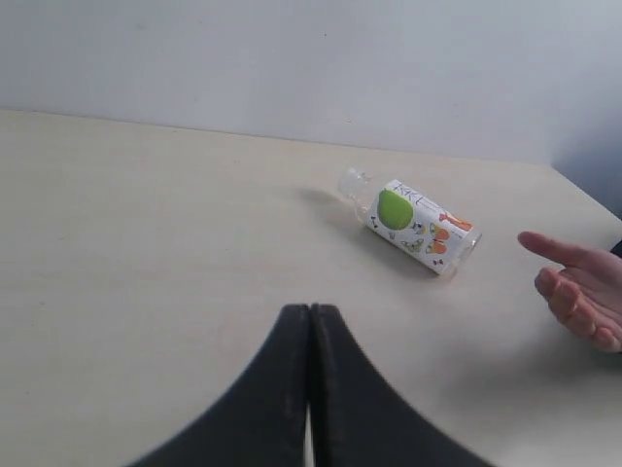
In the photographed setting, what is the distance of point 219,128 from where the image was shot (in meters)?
0.676

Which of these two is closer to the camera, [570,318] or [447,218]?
[570,318]

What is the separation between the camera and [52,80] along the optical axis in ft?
1.828

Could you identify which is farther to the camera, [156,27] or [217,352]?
[156,27]

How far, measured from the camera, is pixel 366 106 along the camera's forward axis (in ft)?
2.453

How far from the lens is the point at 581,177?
1110 millimetres

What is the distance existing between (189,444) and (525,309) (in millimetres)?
581

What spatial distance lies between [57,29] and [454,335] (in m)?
0.532

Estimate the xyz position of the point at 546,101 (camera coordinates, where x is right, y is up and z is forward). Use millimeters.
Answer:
(440, 204, 895)

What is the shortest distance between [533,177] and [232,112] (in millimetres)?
616

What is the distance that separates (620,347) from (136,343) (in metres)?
0.374

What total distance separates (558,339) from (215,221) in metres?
0.404

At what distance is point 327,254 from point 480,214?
0.322 meters

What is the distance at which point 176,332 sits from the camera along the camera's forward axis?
0.383 m

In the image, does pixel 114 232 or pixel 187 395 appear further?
pixel 114 232

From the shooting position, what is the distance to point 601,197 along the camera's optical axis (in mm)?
1198

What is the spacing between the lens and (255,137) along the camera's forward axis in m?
0.702

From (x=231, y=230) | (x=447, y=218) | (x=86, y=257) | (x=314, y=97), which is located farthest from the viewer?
(x=314, y=97)

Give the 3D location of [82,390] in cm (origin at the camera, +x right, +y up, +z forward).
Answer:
(-15.1, -11.9, 32.2)

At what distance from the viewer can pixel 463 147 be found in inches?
35.08

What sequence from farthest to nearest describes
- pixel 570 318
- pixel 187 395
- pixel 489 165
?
pixel 489 165
pixel 570 318
pixel 187 395

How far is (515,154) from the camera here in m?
0.964

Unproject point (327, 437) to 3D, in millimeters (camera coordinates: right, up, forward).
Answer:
(3, -33, 71)
